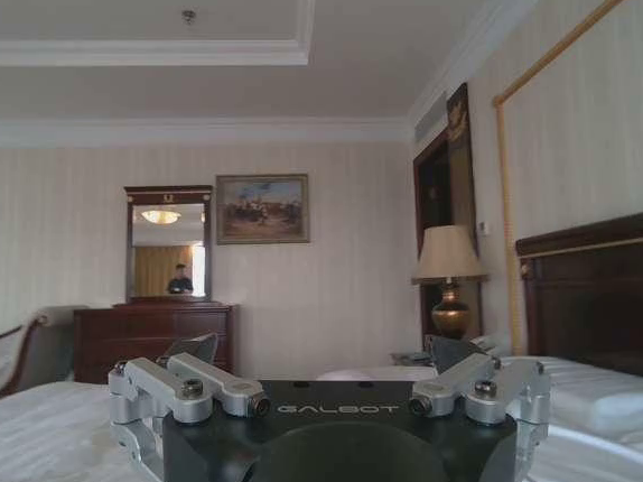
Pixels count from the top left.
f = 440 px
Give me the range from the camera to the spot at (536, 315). 1995 millimetres
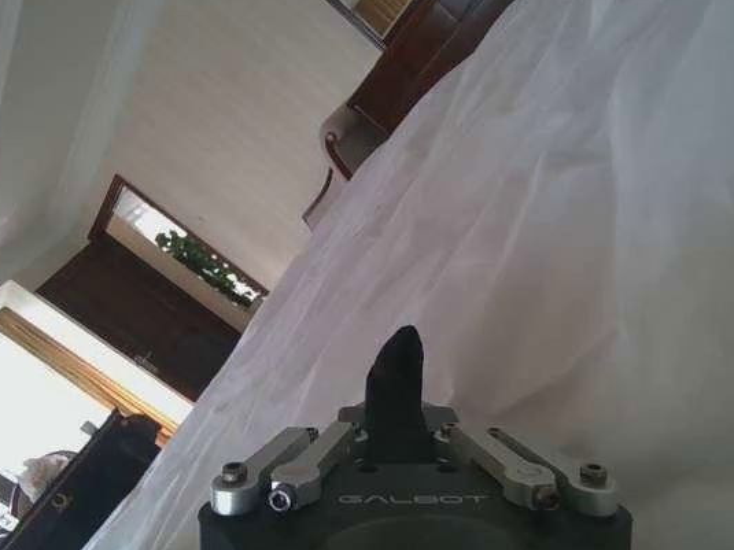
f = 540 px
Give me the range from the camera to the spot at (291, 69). 3617 millimetres
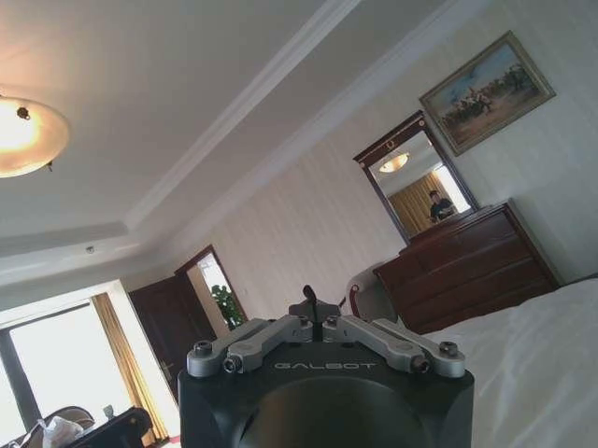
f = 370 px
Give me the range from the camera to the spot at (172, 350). 4704 millimetres
